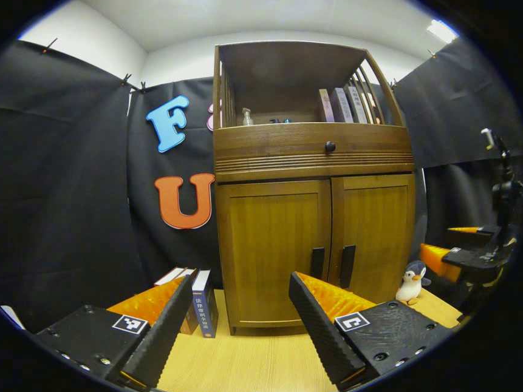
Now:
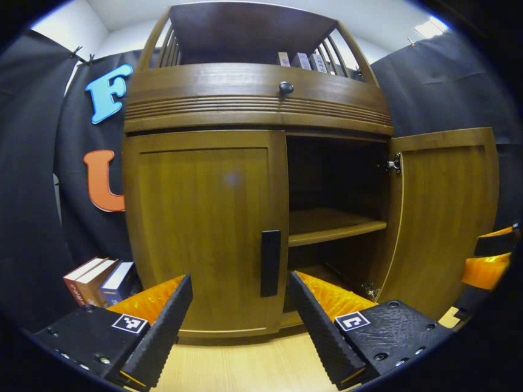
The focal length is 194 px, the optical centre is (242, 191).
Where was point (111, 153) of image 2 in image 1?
[180, 179]
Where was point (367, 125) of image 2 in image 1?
[391, 166]
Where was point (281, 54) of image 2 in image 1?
[322, 92]
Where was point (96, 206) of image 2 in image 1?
[168, 224]
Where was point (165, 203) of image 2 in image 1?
[249, 231]
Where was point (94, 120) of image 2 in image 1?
[160, 149]
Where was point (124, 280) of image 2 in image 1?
[206, 284]
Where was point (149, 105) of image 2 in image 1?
[233, 161]
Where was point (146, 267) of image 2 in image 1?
[231, 274]
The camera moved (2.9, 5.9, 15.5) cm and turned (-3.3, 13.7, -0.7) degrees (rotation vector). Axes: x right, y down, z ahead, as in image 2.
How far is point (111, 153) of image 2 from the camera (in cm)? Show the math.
Same point in image 1: (180, 179)
Lens distortion: too large to triangulate
Depth by eye ≈ 66.0 cm
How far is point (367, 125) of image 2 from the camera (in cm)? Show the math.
Same point in image 1: (391, 166)
Lens distortion: too large to triangulate
Depth by eye ≈ 31.3 cm
